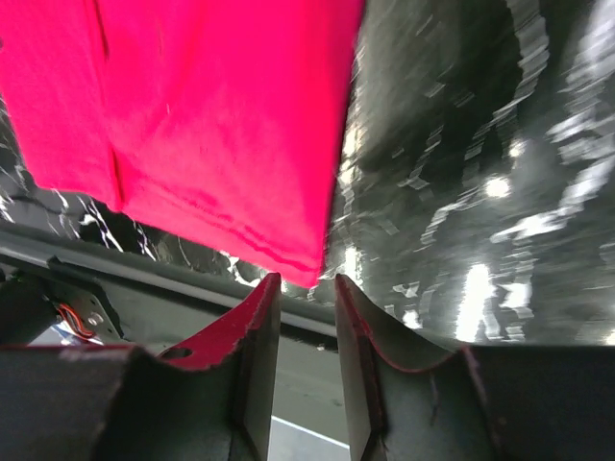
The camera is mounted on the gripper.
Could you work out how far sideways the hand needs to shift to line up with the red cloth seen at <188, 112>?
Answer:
My estimate is 5.8 cm to the left.
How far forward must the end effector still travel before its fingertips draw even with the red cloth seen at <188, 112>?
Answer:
I'd say 8.3 cm.
